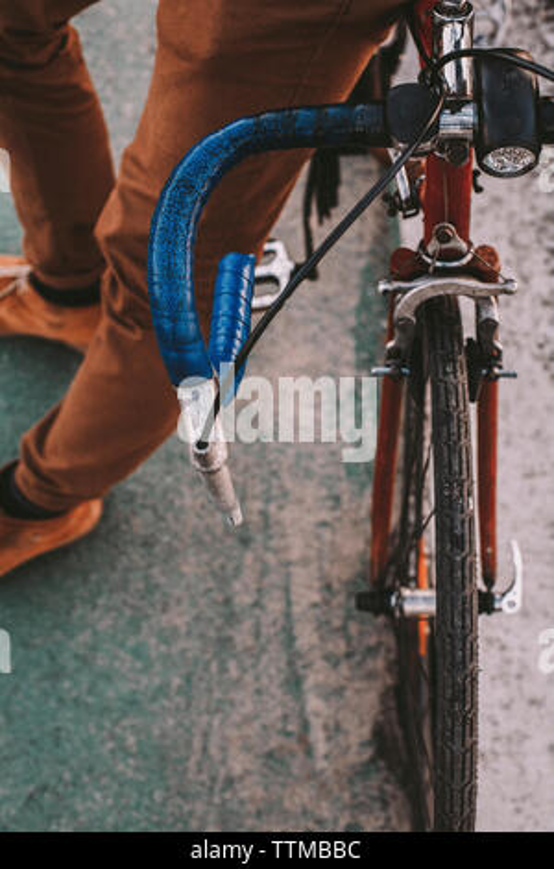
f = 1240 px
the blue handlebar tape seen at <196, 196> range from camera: 34.8 in
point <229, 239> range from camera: 47.9 in
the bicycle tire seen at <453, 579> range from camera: 43.3 in
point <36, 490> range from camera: 58.3 in
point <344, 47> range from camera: 42.6 in
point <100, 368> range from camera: 52.6 in
